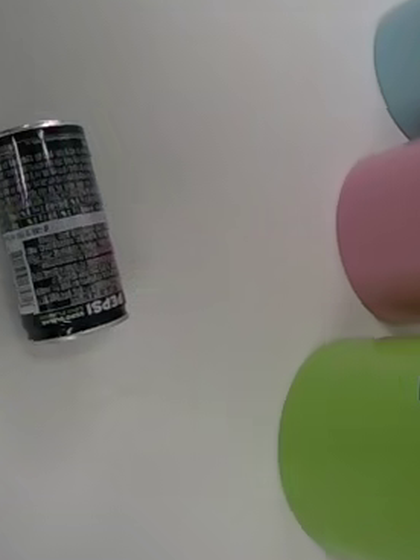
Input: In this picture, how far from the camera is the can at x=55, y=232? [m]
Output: 0.283
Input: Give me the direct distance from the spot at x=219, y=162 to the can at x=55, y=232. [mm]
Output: 160
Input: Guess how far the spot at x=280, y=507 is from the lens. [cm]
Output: 42.0
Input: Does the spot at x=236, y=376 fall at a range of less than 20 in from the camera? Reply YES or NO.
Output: YES.
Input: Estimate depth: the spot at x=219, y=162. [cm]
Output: 40.9
